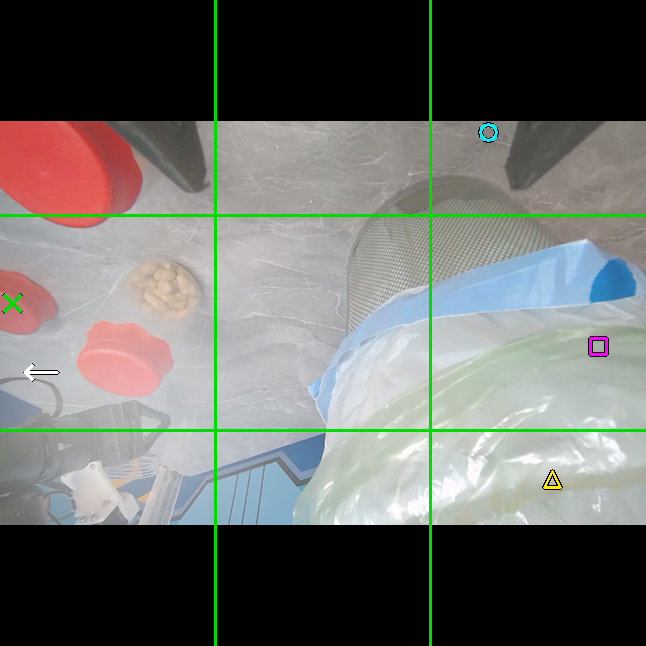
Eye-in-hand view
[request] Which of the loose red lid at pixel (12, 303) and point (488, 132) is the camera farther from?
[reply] the loose red lid at pixel (12, 303)
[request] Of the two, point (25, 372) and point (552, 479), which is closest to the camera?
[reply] Point (552, 479), I think.
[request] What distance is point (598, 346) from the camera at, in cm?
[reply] Point (598, 346) sits about 10.4 cm away.
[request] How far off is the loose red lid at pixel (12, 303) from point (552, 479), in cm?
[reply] Straight line: 51.2 cm.
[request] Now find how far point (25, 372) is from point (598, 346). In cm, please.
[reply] Close to 67.8 cm.
